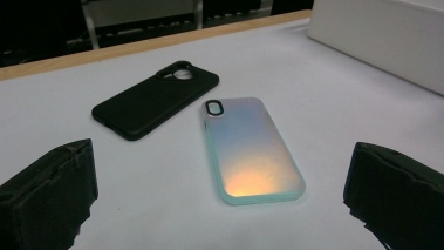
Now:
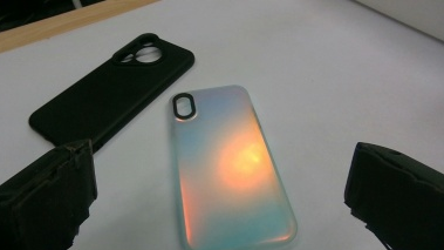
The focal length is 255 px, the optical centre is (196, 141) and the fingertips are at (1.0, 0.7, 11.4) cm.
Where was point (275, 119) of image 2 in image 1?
[285, 121]
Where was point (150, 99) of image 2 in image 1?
[187, 103]
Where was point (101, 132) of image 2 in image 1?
[149, 121]
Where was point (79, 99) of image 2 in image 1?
[131, 99]
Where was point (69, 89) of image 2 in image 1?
[123, 93]
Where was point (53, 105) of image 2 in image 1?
[111, 102]
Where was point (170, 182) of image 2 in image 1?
[205, 157]
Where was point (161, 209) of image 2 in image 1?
[199, 173]
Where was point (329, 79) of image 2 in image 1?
[325, 99]
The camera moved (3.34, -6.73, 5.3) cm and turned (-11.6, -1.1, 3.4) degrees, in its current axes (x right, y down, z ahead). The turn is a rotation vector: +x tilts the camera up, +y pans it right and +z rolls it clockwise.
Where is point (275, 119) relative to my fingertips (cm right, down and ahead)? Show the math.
Same point in image 1: (285, 121)
Lens distortion: small
Corrected for the turn = (285, 121) rotated by (11.6, 1.1, -3.4) degrees = (291, 61)
Shift in y = 61 − 119 = -58 px
Pixels from centre = 61 − 141 = -80 px
Depth = (focal length × move down − pixels from centre × move ahead) / shift = (255 × (-6.73) − (-80) × 5.3) / (-58) = (-1716.15 − (-424)) / (-58) = -1292.15 / (-58) = 22.3 cm
Right of the camera = (x − centre x) × depth / focal length = (275 − 196) × 22.3 / 255 = 6.9 cm
Down from the camera = (y − centre y) × depth / focal length = (119 − 141) × 22.3 / 255 = -1.9 cm
Offset = (right, down, depth) − fingertips = (6.9, -1.9, 22.3) − (1.0, 0.7, 11.4) = (5.9, -2.6, 10.9) cm
Would closing now pinch that exact spot? no
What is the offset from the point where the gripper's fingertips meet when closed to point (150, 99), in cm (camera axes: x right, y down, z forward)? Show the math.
Same point in image 1: (187, 103)
Lens distortion: small
Corrected for the turn = (187, 103) rotated by (11.6, 1.1, -3.4) degrees = (188, 48)
Shift in y = 48 − 99 = -51 px
Pixels from centre = 48 − 141 = -93 px
Depth = (focal length × move down − pixels from centre × move ahead) / shift = (255 × (-6.73) − (-93) × 5.3) / (-51) = (-1716.15 − (-492.9)) / (-51) = -1223.25 / (-51) = 24.0 cm
Right of the camera = (x − centre x) × depth / focal length = (150 − 196) × 24.0 / 255 = -4.3 cm
Down from the camera = (y − centre y) × depth / focal length = (99 − 141) × 24.0 / 255 = -4.0 cm
Offset = (right, down, depth) − fingertips = (-4.3, -4.0, 24.0) − (1.0, 0.7, 11.4) = (-5.3, -4.7, 12.6) cm
Would closing now pinch that exact spot? no
